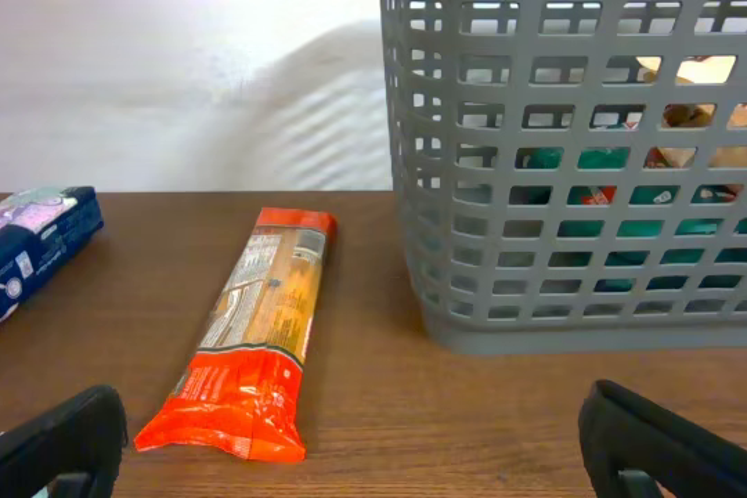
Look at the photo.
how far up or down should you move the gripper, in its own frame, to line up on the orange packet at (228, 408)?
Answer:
12.7 centimetres down
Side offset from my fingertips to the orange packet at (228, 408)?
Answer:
7.8 centimetres left
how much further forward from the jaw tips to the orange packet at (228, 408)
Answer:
12.4 centimetres
